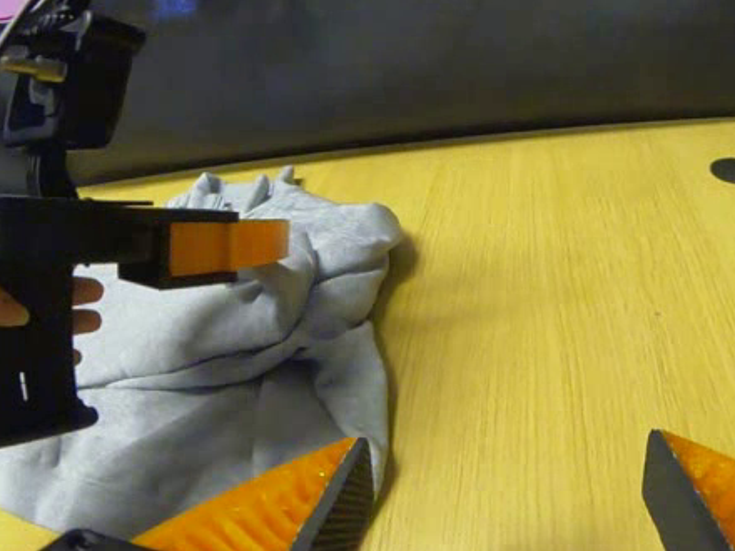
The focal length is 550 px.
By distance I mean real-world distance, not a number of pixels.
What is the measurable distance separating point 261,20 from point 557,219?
43.7 cm

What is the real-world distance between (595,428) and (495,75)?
46.0 cm

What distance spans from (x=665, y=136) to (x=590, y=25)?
170 mm

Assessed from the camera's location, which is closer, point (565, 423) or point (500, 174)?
point (565, 423)

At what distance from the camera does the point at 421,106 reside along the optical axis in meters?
0.611

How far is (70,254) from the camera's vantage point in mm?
187

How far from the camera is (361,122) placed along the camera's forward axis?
645mm

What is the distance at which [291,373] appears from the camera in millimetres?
372

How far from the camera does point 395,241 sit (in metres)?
0.435

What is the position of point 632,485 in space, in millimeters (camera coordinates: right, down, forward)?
(131, 132, 241)

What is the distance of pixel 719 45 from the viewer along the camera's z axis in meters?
0.460

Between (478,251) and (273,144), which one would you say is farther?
(273,144)

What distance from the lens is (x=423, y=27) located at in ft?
1.772

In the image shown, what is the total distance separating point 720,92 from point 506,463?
0.544 metres

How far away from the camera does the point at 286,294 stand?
36.6cm

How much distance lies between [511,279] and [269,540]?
34.0 cm

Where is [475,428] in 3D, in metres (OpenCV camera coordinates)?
(0.060, 0.105, 0.307)

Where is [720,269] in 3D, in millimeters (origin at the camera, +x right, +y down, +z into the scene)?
(262, 0, 340)

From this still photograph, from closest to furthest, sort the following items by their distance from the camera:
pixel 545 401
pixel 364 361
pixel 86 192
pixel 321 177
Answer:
pixel 545 401, pixel 364 361, pixel 321 177, pixel 86 192

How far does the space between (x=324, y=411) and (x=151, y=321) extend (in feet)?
0.614

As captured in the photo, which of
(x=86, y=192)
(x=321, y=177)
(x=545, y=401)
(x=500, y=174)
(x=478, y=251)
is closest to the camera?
(x=545, y=401)

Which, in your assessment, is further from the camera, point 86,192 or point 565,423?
point 86,192

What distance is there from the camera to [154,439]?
35.5cm
